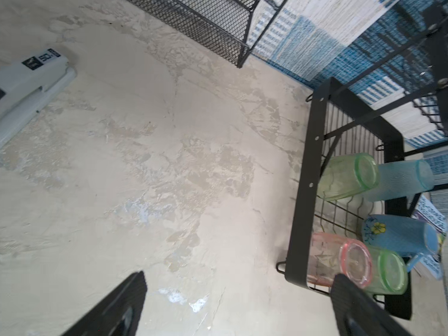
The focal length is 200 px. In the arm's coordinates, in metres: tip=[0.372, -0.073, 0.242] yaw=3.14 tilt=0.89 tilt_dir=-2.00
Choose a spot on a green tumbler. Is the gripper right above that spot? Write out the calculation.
Green tumbler: pixel (346, 177)
Spot straight below the gripper: (168, 256)
Error right in the picture ≈ 0.278 m
Error up in the picture ≈ 0.119 m
Picture right, in the arm's axes = (cos(yaw), sin(yaw)) = (cos(3.14), sin(3.14)) = (-1.000, 0.002)
Picture up, in the arm's axes = (-sin(yaw), cos(yaw)) = (-0.002, -1.000)
Move = error right × picture right + error up × picture up = 0.278 × (-1.000, 0.002) + 0.119 × (-0.002, -1.000) = (-0.278, -0.118) m
Goal = tip + move = (0.372, -0.073) + (-0.278, -0.118) = (0.094, -0.191) m
Length of the move = √((-0.278)² + (-0.118)²) = 0.302 m
Lined up (within 0.02 m)? 0.302 ≥ 0.02, so no
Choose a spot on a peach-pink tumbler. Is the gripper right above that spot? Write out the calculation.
Peach-pink tumbler: pixel (340, 263)
Spot straight below the gripper: (168, 256)
Error right in the picture ≈ 0.218 m
Error up in the picture ≈ -0.011 m
Picture right, in the arm's axes = (cos(yaw), sin(yaw)) = (cos(3.14), sin(3.14)) = (-1.000, 0.002)
Picture up, in the arm's axes = (-sin(yaw), cos(yaw)) = (-0.002, -1.000)
Move = error right × picture right + error up × picture up = 0.218 × (-1.000, 0.002) + (-0.011) × (-0.002, -1.000) = (-0.218, 0.011) m
Goal = tip + move = (0.372, -0.073) + (-0.218, 0.011) = (0.154, -0.062) m
Length of the move = √((-0.218)² + 0.011²) = 0.218 m
Lined up (within 0.02 m)? 0.218 ≥ 0.02, so no
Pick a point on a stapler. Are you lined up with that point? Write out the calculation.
Stapler: pixel (15, 99)
Spot straight below the gripper: (168, 256)
Error right in the picture ≈ -0.187 m
Error up in the picture ≈ 0.162 m
Picture right, in the arm's axes = (cos(yaw), sin(yaw)) = (cos(3.14), sin(3.14)) = (-1.000, 0.002)
Picture up, in the arm's axes = (-sin(yaw), cos(yaw)) = (-0.002, -1.000)
Move = error right × picture right + error up × picture up = -0.187 × (-1.000, 0.002) + 0.162 × (-0.002, -1.000) = (0.187, -0.162) m
Goal = tip + move = (0.372, -0.073) + (0.187, -0.162) = (0.559, -0.235) m
Length of the move = √(0.187² + (-0.162)²) = 0.247 m
Lined up (within 0.02 m)? 0.247 ≥ 0.02, so no
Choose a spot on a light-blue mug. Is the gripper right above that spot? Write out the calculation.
Light-blue mug: pixel (399, 233)
Spot straight below the gripper: (168, 256)
Error right in the picture ≈ 0.415 m
Error up in the picture ≈ 0.031 m
Picture right, in the arm's axes = (cos(yaw), sin(yaw)) = (cos(3.14), sin(3.14)) = (-1.000, 0.002)
Picture up, in the arm's axes = (-sin(yaw), cos(yaw)) = (-0.002, -1.000)
Move = error right × picture right + error up × picture up = 0.415 × (-1.000, 0.002) + 0.031 × (-0.002, -1.000) = (-0.415, -0.030) m
Goal = tip + move = (0.372, -0.073) + (-0.415, -0.030) = (-0.043, -0.103) m
Length of the move = √((-0.415)² + (-0.030)²) = 0.416 m
Lined up (within 0.02 m)? 0.416 ≥ 0.02, so no
